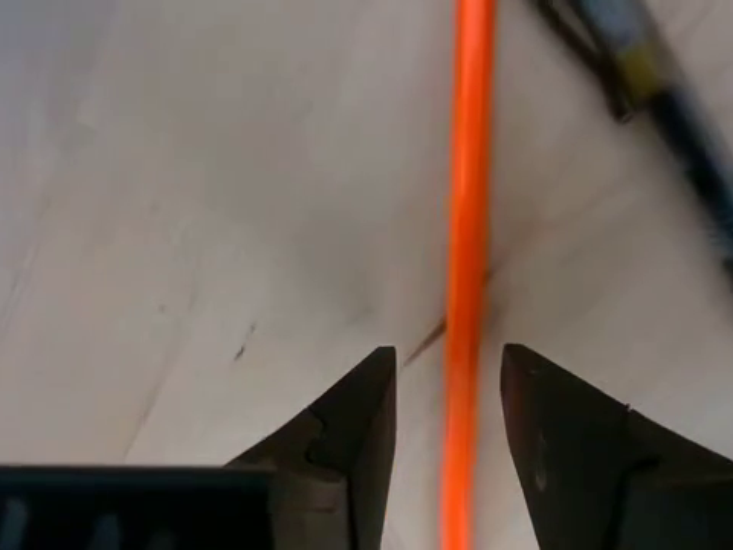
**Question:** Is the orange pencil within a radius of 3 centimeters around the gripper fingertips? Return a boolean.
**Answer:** True

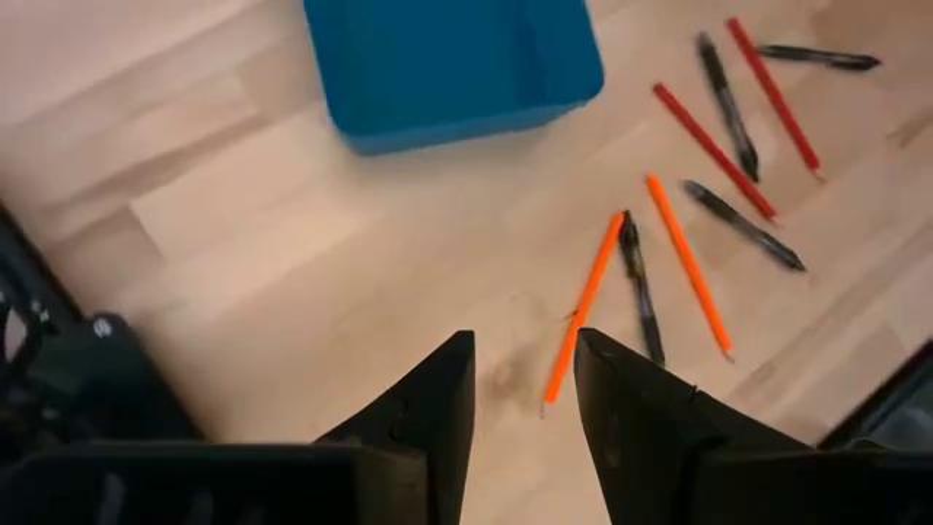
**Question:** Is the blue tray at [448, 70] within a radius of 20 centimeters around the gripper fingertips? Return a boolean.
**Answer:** False

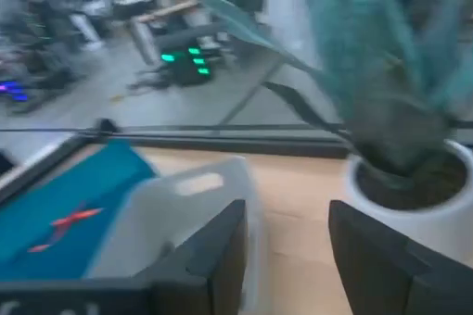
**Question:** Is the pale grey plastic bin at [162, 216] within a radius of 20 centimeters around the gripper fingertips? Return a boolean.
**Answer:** False

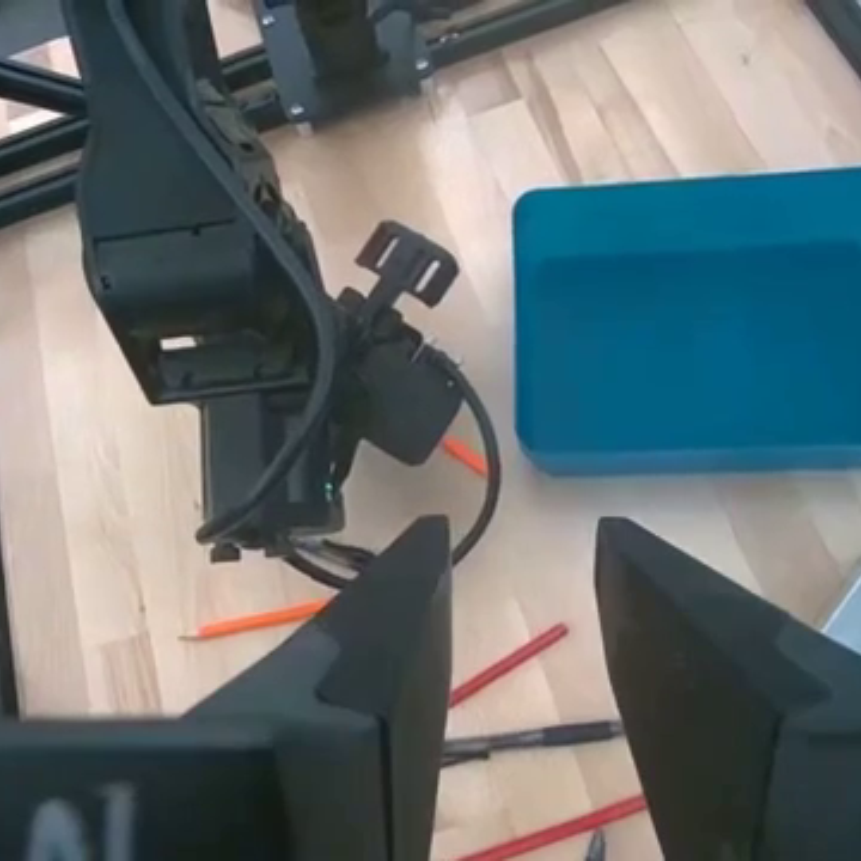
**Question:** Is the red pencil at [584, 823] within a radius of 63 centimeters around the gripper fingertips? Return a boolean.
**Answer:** True

